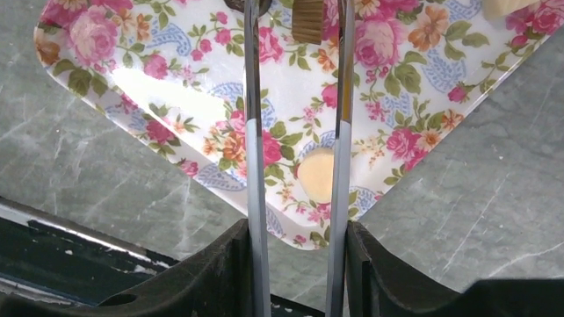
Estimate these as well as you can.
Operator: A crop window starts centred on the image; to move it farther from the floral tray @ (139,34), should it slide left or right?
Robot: right
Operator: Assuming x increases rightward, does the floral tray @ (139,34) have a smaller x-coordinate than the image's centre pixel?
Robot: yes
